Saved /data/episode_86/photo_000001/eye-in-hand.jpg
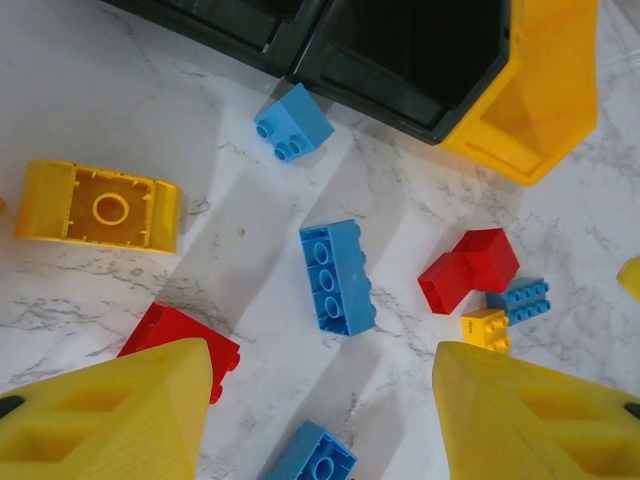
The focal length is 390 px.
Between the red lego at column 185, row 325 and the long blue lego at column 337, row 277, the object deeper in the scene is the long blue lego.
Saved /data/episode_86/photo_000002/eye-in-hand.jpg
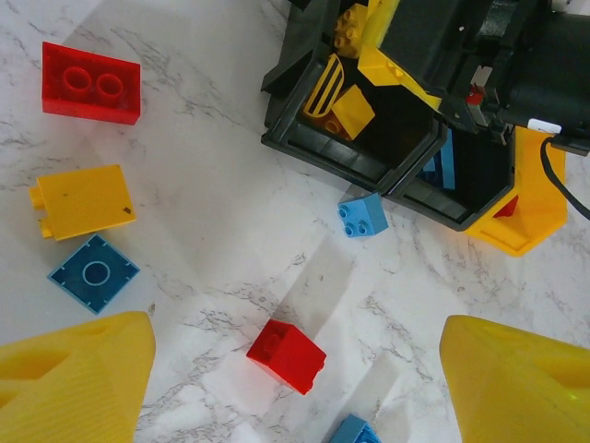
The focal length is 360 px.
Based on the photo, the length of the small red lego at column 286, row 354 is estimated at 0.049 m.
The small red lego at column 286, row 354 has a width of 0.034 m.
